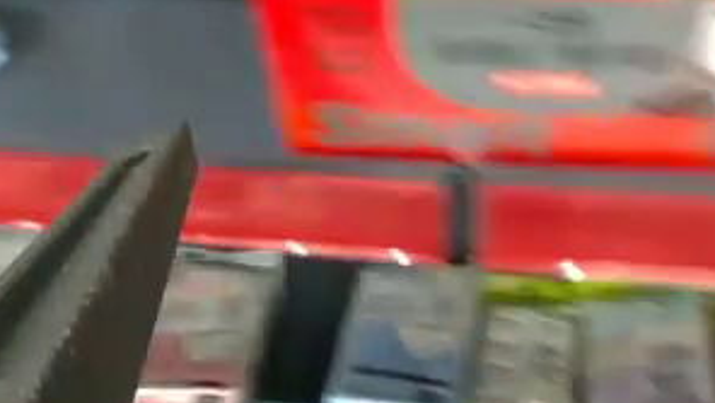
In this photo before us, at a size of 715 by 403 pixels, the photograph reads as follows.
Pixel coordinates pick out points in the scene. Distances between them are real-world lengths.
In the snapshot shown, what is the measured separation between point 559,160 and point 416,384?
388 mm

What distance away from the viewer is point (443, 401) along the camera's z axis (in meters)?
0.672

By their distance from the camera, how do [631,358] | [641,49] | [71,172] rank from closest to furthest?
[641,49], [71,172], [631,358]

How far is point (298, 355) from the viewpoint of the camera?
2.535 feet

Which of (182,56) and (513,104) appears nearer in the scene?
(513,104)

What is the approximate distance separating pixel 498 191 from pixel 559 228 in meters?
0.031

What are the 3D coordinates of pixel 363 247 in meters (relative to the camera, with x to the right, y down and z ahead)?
(0.002, 0.021, 0.373)

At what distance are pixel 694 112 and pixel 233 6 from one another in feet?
0.903

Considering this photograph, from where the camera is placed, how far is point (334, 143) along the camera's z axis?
0.361 metres

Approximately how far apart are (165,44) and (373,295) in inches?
14.86

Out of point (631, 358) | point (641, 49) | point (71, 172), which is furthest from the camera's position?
point (631, 358)

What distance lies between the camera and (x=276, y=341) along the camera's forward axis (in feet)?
2.581

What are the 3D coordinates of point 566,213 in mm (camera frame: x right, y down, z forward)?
(89, 5, 338)

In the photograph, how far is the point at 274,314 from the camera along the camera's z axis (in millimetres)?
795

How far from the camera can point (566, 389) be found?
67.7 cm

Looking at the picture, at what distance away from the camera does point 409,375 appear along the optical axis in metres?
0.693

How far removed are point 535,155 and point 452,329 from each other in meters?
0.396

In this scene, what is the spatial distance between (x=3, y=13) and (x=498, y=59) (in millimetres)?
321

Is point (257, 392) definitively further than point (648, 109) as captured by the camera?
Yes

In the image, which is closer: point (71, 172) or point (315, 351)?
point (71, 172)

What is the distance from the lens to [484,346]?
27.86 inches

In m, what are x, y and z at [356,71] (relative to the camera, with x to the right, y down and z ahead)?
(-0.001, -0.054, 0.330)

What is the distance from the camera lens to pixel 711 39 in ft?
0.953
